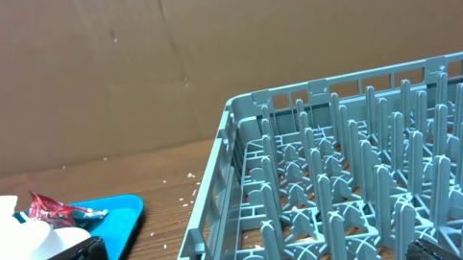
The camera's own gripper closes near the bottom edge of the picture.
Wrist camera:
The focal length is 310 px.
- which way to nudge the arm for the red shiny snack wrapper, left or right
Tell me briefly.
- Looks like left.
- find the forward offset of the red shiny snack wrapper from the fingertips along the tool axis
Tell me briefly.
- Approx. 10.6 in.
